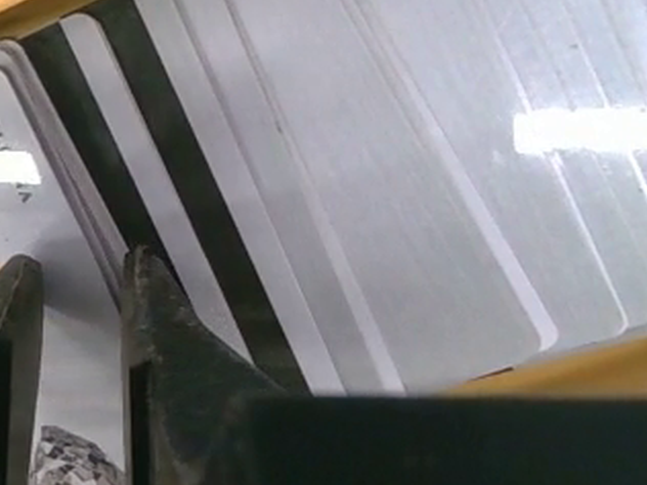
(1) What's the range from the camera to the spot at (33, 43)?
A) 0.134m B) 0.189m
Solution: A
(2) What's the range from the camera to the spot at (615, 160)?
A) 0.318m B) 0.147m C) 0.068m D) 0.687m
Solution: B
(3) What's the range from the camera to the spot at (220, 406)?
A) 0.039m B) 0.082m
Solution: B
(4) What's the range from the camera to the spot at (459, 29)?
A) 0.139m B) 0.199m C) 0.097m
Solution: A
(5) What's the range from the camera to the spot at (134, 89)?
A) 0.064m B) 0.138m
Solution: B
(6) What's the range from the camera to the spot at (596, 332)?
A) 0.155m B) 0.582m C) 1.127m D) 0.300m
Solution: A
